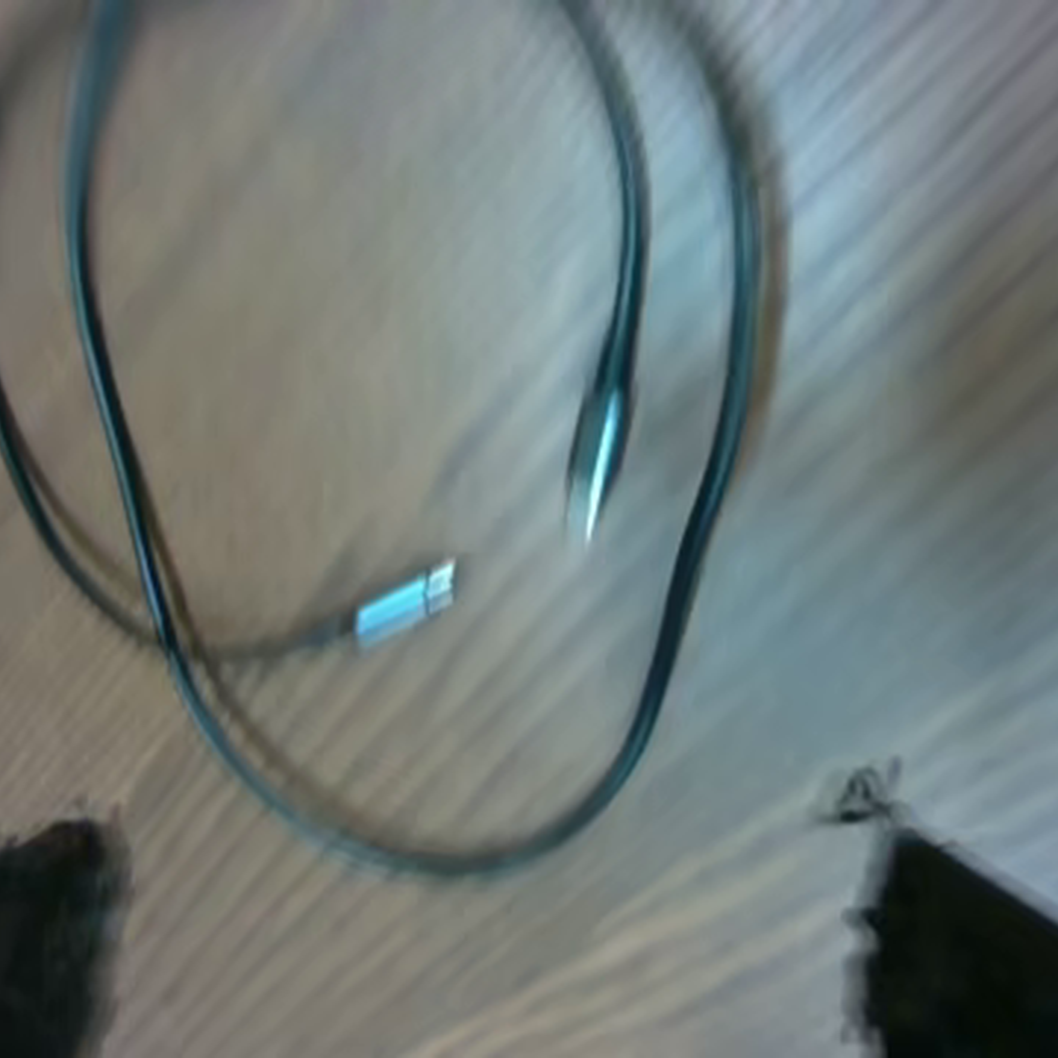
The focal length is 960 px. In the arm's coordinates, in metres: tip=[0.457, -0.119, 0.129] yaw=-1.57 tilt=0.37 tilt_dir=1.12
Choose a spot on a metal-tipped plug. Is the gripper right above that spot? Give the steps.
Metal-tipped plug: at (601, 445)
Where the gripper would land: (698, 530)
Gap right in the picture ≈ -0.023 m
Gap up in the picture ≈ 0.018 m
Picture right, in the arm's axes = (cos(yaw), sin(yaw)) = (cos(-1.57), sin(-1.57)) = (0.001, -1.000)
Picture up, in the arm's axes = (-sin(yaw), cos(yaw)) = (1.000, 0.001)
Move = gap right × picture right + gap up × picture up = -0.023 × (0.001, -1.000) + 0.018 × (1.000, 0.001) = (0.018, 0.023) m
Target = tip + move = (0.457, -0.119) + (0.018, 0.023) = (0.475, -0.096) m
Length of the move = √(0.018² + 0.023²) = 0.029 m
Lined up (within 0.02 m)? 0.029 ≥ 0.02, so no
